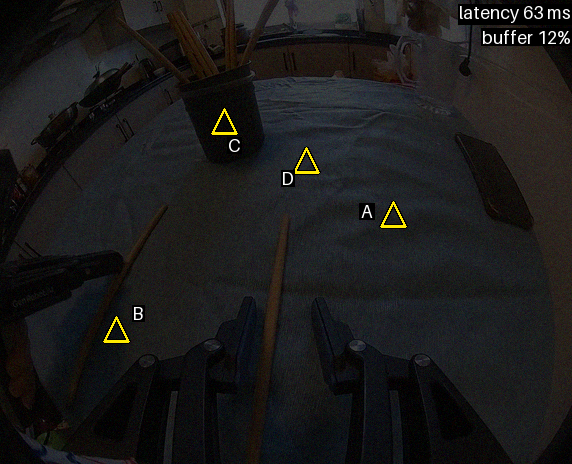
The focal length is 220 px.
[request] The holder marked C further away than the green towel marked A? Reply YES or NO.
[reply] YES
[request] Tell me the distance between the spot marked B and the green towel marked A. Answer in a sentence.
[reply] The distance from the spot marked B to the green towel marked A is 24.5 centimeters.
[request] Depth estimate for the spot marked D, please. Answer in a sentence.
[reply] The camera sees the spot marked D at a depth of 20.9 centimeters.
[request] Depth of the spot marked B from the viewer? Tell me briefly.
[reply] The depth of the spot marked B is 13.3 centimeters.
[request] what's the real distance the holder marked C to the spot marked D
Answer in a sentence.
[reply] As the crow flies, the holder marked C to the spot marked D is 9.1 centimeters.
